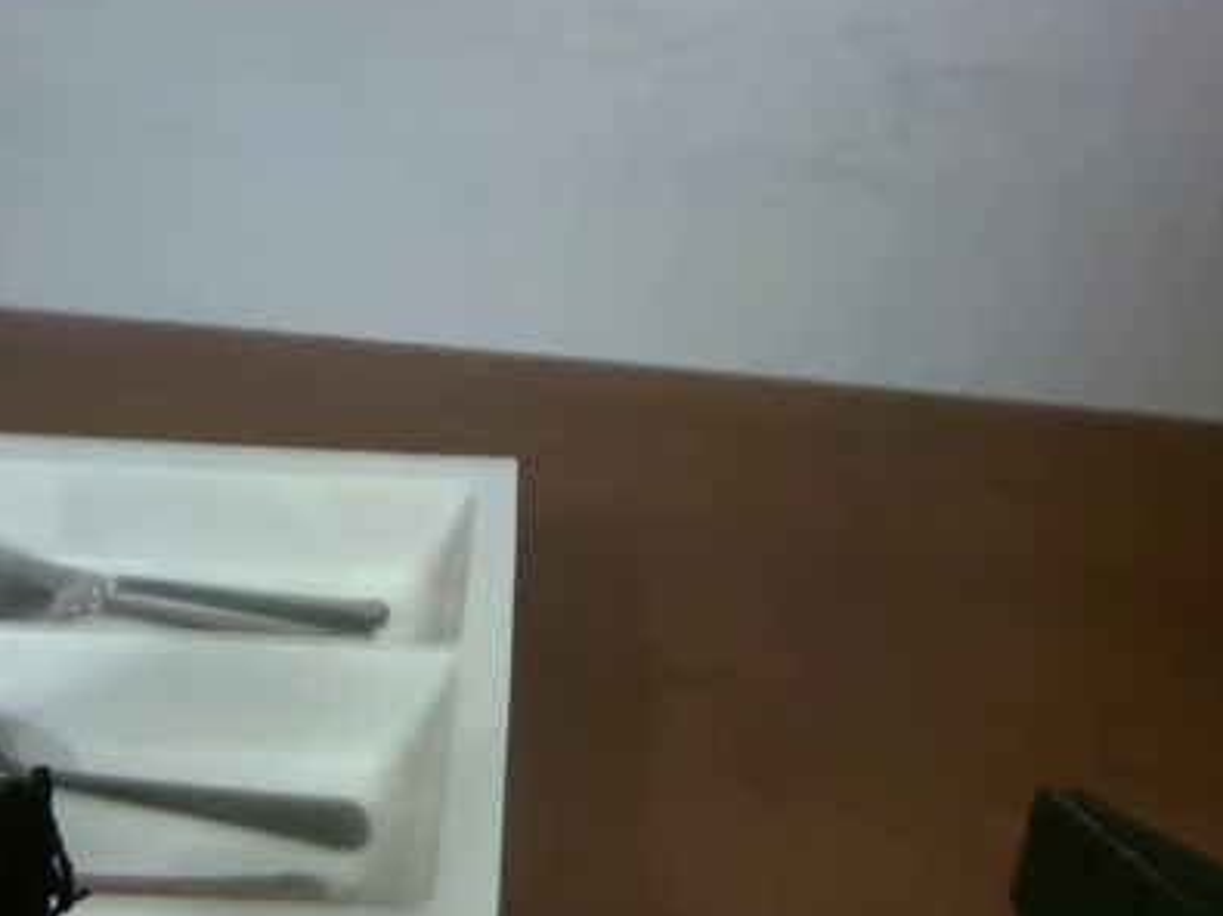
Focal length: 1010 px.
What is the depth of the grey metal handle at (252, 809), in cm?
35.8
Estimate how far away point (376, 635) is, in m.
0.425
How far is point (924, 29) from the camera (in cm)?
51.7
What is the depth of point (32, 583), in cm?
43.5
